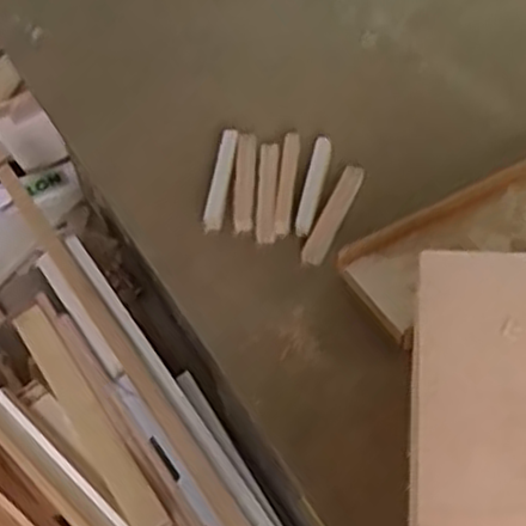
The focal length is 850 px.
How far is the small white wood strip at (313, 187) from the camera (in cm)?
84.9
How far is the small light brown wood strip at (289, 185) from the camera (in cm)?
85.5
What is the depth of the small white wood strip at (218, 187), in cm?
85.9
